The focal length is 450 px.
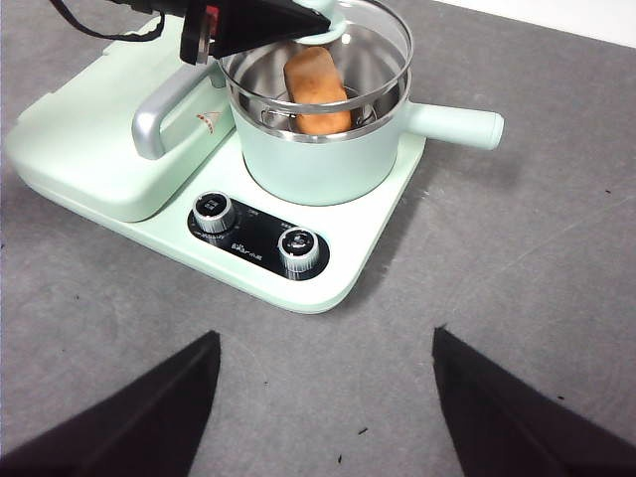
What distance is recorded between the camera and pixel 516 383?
9.1 centimetres

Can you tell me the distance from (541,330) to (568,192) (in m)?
0.173

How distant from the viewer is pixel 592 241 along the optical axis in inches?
17.72

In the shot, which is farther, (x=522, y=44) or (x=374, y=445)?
(x=522, y=44)

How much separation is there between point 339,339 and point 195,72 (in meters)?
0.271

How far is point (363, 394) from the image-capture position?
369mm

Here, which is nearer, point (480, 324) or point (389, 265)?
point (480, 324)

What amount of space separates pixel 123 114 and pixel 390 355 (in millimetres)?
331

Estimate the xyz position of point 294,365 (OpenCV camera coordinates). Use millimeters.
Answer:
(-27, 110, 383)

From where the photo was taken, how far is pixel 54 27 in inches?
26.30

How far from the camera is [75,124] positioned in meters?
0.420

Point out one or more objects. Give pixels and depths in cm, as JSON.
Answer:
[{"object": "lid", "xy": [383, 41], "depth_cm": 39.2}]

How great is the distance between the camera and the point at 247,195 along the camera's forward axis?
41.7 centimetres

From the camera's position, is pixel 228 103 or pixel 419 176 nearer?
pixel 228 103

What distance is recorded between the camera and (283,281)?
36.5cm

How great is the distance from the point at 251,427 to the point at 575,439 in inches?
12.71

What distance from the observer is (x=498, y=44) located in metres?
0.636

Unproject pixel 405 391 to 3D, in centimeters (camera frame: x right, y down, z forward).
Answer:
(6.6, 12.7, 37.1)
